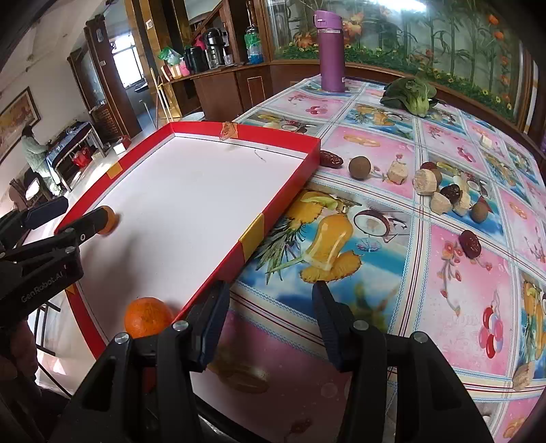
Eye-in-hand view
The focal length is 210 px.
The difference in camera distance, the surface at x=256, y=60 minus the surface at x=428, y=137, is 808 mm.
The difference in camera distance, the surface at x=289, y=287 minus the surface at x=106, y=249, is -29 mm.
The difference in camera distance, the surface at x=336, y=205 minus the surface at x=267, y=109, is -153 mm.
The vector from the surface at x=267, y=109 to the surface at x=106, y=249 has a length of 336 mm.
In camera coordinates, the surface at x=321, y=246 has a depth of 159 mm.
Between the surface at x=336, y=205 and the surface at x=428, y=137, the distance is 258 mm.
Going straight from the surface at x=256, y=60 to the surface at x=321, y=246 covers 1470 mm.
